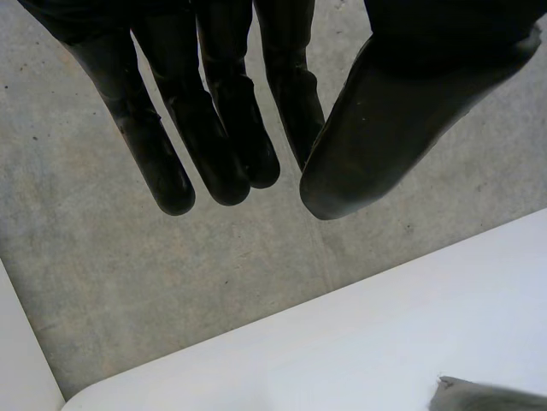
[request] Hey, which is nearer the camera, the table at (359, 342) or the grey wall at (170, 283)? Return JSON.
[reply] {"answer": "table"}
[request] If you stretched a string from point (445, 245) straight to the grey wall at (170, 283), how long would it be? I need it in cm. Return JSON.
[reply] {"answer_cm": 62.0}
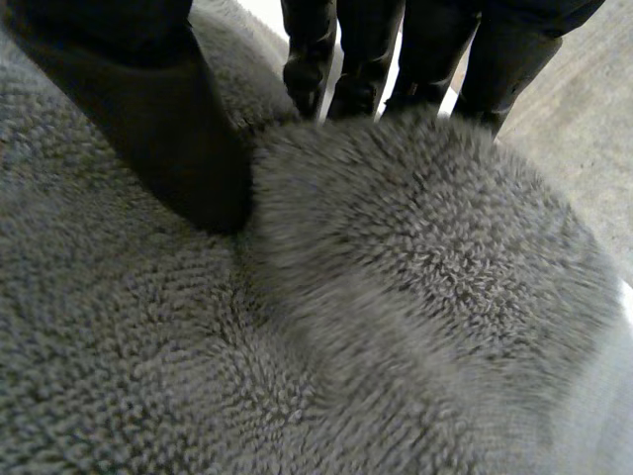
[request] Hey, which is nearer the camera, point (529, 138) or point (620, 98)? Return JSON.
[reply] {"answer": "point (620, 98)"}
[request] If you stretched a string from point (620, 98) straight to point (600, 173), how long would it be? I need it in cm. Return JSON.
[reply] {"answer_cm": 9.5}
